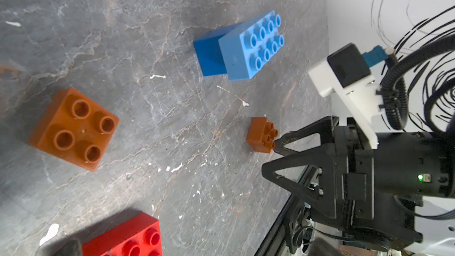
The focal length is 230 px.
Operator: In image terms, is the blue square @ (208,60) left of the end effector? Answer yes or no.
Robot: no
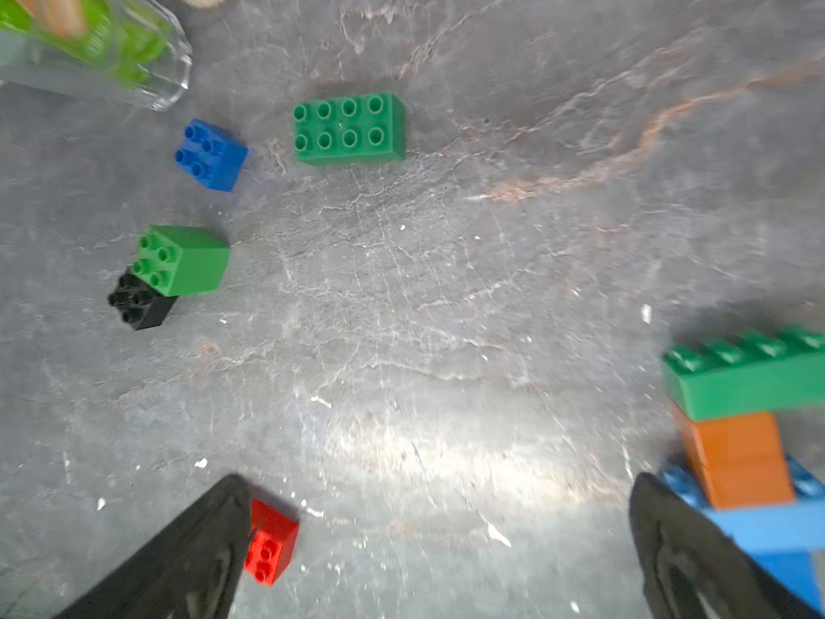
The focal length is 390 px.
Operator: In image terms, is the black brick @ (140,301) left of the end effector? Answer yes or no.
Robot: yes
